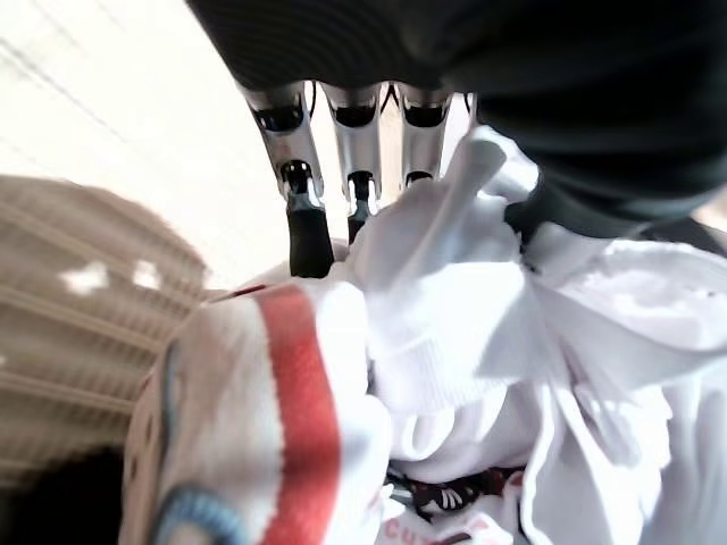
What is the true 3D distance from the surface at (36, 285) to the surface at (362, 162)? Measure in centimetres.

about 13 cm

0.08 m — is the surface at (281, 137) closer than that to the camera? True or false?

false

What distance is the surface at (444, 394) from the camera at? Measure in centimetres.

about 8 cm

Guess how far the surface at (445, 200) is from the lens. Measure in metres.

about 0.09 m

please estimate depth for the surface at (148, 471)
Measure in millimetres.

about 71 mm

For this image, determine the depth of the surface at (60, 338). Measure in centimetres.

about 14 cm

